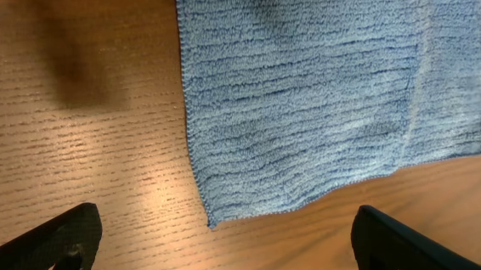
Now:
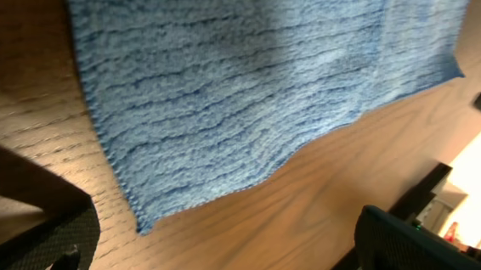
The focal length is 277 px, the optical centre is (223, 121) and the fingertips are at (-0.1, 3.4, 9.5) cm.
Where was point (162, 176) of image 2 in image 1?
[225, 195]
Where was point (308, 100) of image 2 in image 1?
[338, 154]
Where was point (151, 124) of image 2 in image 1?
[220, 164]
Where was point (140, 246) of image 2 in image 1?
[209, 238]
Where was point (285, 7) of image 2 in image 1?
[311, 96]
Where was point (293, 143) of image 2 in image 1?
[325, 185]
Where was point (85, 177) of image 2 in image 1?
[183, 189]
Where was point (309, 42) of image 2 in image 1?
[335, 115]
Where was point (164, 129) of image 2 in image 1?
[227, 168]
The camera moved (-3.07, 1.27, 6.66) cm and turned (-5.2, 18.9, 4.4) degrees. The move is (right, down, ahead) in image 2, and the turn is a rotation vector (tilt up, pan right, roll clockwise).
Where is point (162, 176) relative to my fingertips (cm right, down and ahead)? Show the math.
Match in image 1: (225, 195)
Lens distortion: small
Corrected for the turn = (225, 195) rotated by (5.2, -18.9, -4.4) degrees = (136, 175)
Shift in x = 136 - 162 = -26 px
Pixels from centre = 136 - 223 = -87 px
Depth = (focal length * move right - pixels from centre * move ahead) / shift = (277 * (-3.07) - (-87) * 6.66) / (-26) = (-850.39 - (-579.42)) / (-26) = -270.97 / (-26) = 10.4 cm
Right of the camera = (x - centre x) * depth / focal length = (162 - 223) * 10.4 / 277 = -2.3 cm
Down from the camera = (y - centre y) * depth / focal length = (176 - 121) * 10.4 / 277 = 2.1 cm
Offset = (right, down, depth) - fingertips = (-2.3, 2.1, 10.4) - (-0.1, 3.4, 9.5) = (-2.2, -1.3, 0.9) cm
Would the fingertips close on that exact spot? maybe
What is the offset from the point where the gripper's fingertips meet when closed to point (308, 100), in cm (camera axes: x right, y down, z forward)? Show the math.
Match in image 1: (338, 154)
Lens distortion: small
Corrected for the turn = (338, 154) rotated by (5.2, -18.9, -4.4) degrees = (241, 122)
Shift in x = 241 - 308 = -67 px
Pixels from centre = 241 - 223 = 18 px
Depth = (focal length * move right - pixels from centre * move ahead) / shift = (277 * (-3.07) - 18 * 6.66) / (-67) = (-850.39 - 119.88) / (-67) = -970.27 / (-67) = 14.5 cm
Right of the camera = (x - centre x) * depth / focal length = (308 - 223) * 14.5 / 277 = 4.4 cm
Down from the camera = (y - centre y) * depth / focal length = (100 - 121) * 14.5 / 277 = -1.1 cm
Offset = (right, down, depth) - fingertips = (4.4, -1.1, 14.5) - (-0.1, 3.4, 9.5) = (4.5, -4.5, 5.0) cm
Would the fingertips close on that exact spot? no
